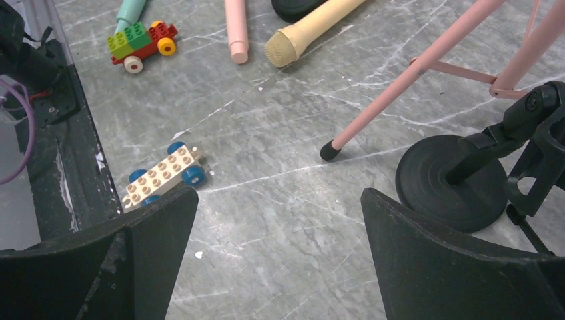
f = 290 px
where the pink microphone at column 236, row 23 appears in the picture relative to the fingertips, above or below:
above
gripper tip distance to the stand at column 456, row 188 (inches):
9.8
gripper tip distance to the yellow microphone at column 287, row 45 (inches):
12.2
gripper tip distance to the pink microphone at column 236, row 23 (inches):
15.3
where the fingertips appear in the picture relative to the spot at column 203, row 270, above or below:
above
